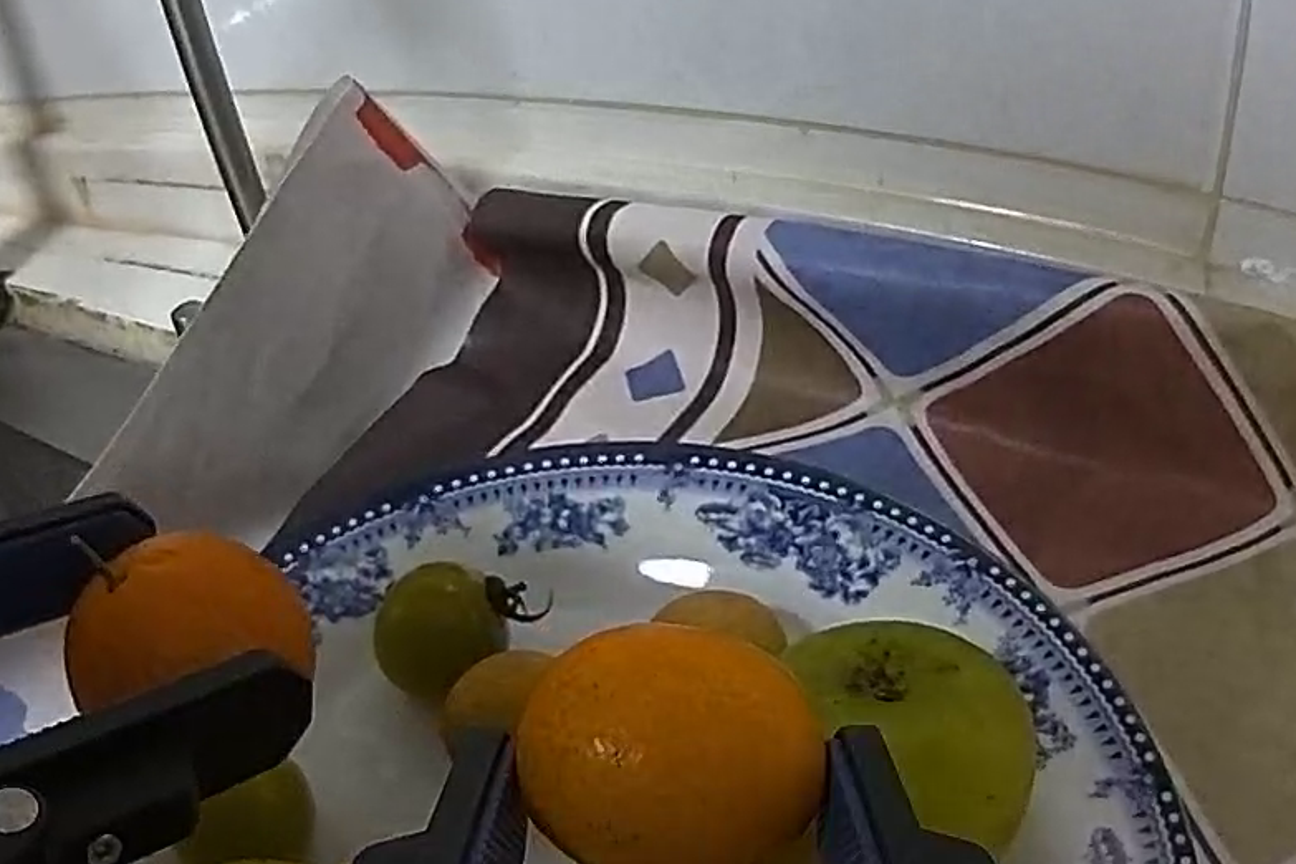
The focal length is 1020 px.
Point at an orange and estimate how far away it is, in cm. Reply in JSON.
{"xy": [669, 748], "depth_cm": 10.9}
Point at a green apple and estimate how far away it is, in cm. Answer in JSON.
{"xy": [954, 719], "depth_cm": 14.2}
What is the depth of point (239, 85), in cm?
34.9
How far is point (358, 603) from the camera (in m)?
0.221
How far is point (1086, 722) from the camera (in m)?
0.176
